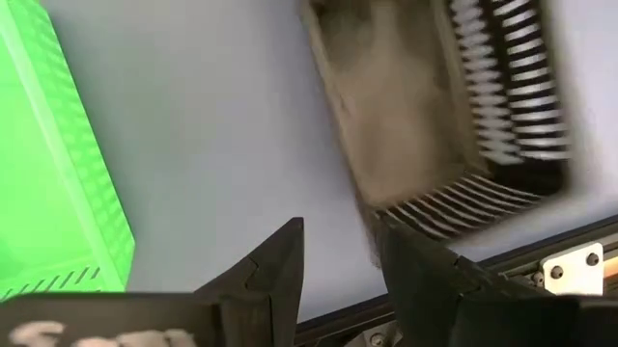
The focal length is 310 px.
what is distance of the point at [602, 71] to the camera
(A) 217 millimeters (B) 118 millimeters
(A)
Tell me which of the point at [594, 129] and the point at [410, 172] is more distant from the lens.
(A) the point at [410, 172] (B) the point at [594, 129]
(B)
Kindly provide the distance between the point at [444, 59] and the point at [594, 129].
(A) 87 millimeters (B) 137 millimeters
(B)
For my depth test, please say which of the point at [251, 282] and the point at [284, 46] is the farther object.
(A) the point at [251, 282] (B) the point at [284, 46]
(B)
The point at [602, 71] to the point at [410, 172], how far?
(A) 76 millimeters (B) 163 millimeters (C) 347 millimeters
(B)
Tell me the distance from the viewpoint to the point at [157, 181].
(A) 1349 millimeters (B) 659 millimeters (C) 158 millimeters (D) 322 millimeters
(C)
